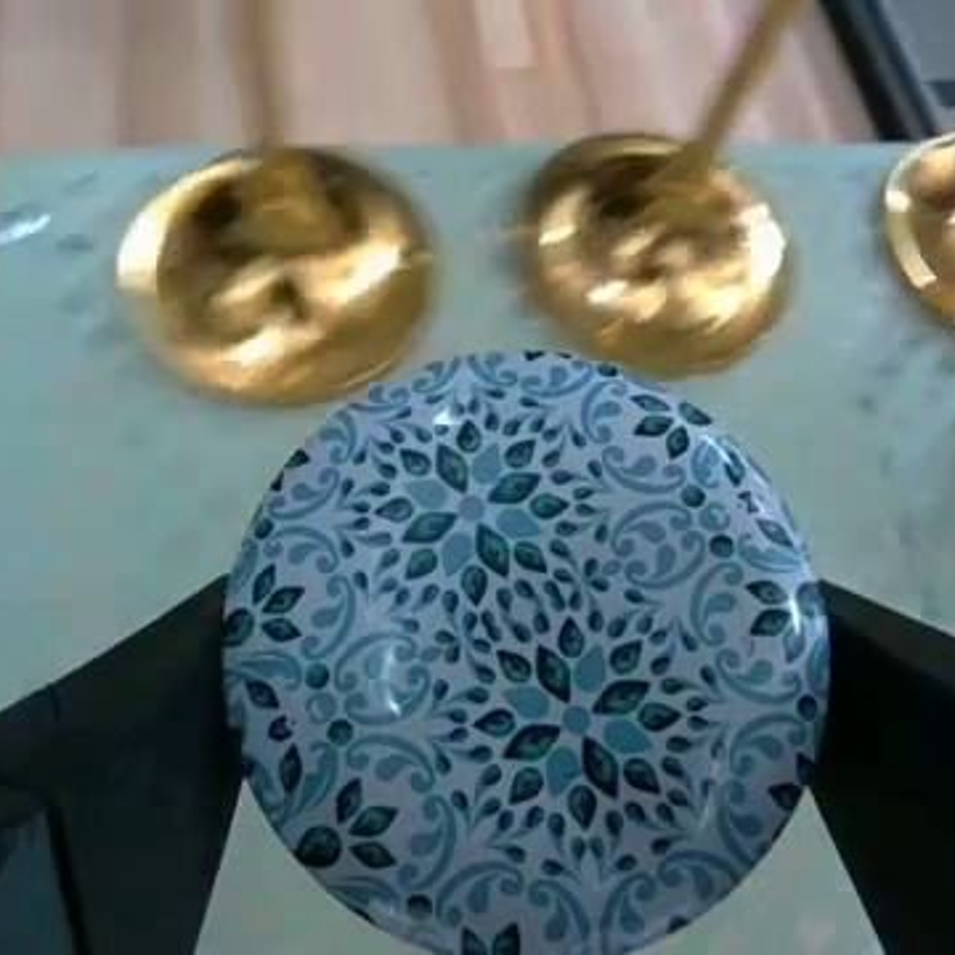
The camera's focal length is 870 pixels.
### In a straight line, how far is the squat blue-patterned holder at (526, 651) from the fingertips?
2.7 cm

